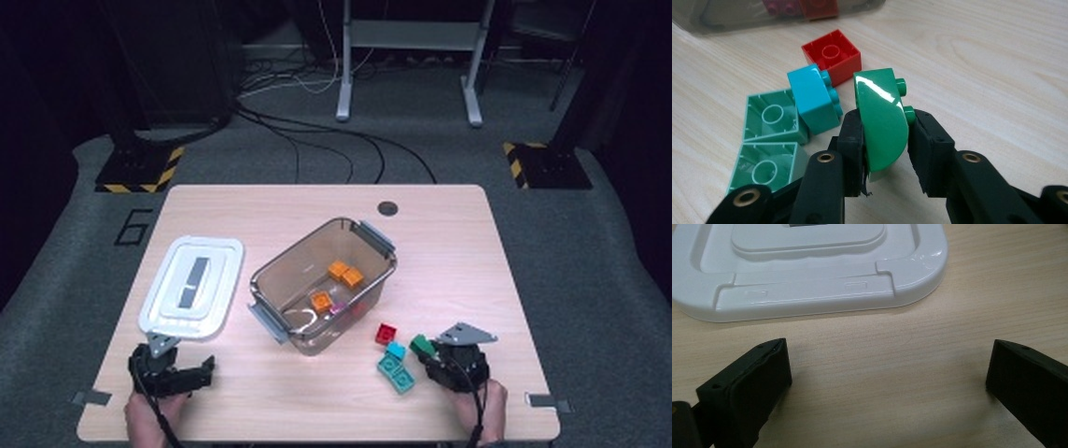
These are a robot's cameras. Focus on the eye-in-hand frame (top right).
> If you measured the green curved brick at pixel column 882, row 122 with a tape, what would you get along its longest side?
I'd say 0.040 meters.
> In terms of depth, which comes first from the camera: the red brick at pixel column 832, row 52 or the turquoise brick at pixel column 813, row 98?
That's the turquoise brick.
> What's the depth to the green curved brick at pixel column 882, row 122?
Looks like 0.084 meters.
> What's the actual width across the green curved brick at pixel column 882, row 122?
My estimate is 0.024 meters.
